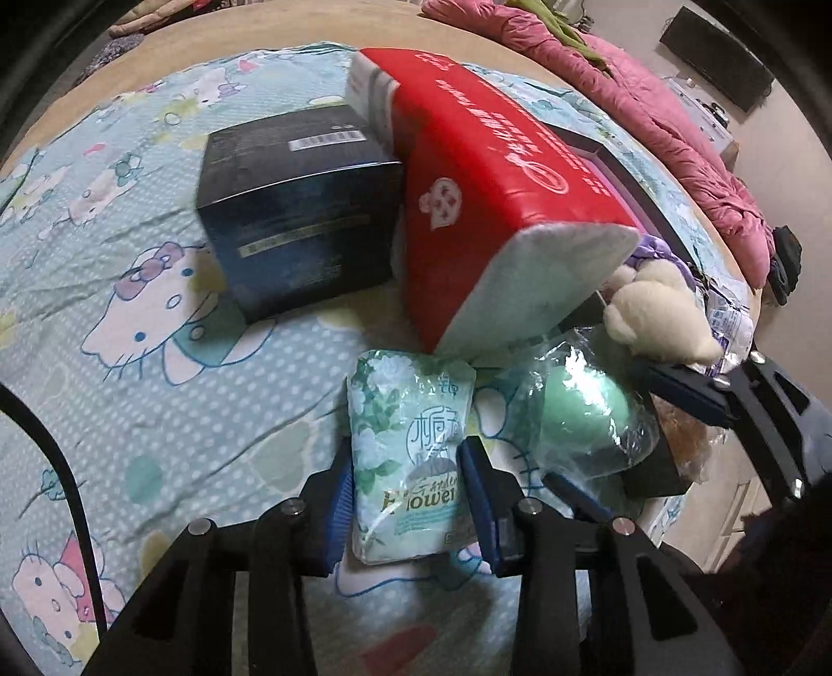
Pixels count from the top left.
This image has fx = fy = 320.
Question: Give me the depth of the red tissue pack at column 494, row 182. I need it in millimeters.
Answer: Looks like 75 mm.

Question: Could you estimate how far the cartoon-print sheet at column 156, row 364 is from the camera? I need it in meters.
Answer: Looks like 0.113 m.

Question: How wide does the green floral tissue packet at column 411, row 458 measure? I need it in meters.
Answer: Looks like 0.035 m.

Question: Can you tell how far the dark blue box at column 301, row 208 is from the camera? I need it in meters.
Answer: It's about 0.099 m away.

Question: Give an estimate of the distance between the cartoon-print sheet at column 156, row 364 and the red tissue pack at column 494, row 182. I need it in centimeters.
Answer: Roughly 15.4 cm.

